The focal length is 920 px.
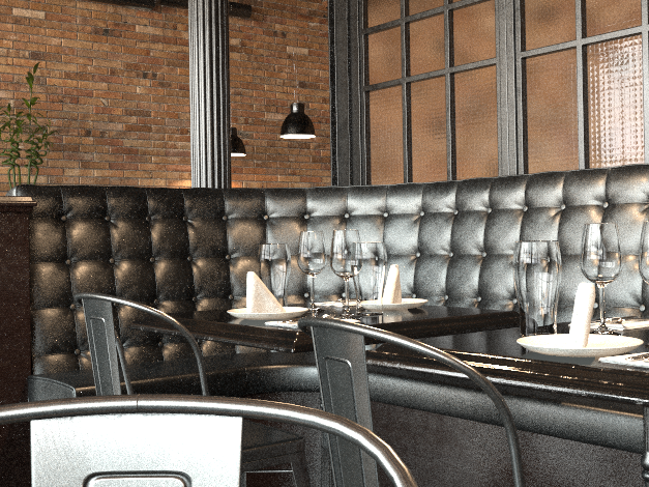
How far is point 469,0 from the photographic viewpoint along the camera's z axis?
166 inches

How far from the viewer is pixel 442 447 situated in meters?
3.01

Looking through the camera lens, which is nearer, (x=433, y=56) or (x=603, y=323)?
(x=603, y=323)

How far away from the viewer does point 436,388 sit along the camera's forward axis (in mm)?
2985

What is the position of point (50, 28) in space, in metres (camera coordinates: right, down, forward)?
(-2.42, -1.90, 8.16)

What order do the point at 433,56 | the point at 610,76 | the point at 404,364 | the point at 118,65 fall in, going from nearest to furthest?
the point at 404,364
the point at 610,76
the point at 433,56
the point at 118,65

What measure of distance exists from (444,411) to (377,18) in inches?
98.7

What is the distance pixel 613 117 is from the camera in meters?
3.63

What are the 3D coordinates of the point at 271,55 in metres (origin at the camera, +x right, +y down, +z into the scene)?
(-0.55, -1.96, 9.56)

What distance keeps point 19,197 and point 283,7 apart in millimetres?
6725

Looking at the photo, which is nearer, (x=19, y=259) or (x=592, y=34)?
(x=19, y=259)

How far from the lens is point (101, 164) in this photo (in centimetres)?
842

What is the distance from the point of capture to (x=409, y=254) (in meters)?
3.84

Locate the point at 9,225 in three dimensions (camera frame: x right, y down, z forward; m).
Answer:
(-1.14, -0.07, 3.36)

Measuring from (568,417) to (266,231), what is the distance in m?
1.83

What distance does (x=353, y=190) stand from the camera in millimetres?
4030

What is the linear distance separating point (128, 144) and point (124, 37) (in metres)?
0.99

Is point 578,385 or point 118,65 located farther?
point 118,65

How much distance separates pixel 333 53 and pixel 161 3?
406 cm

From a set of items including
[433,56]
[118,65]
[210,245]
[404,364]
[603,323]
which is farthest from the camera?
[118,65]

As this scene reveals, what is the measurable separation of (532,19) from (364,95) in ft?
3.76

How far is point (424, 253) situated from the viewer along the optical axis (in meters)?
3.79

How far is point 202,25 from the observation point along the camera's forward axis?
452cm
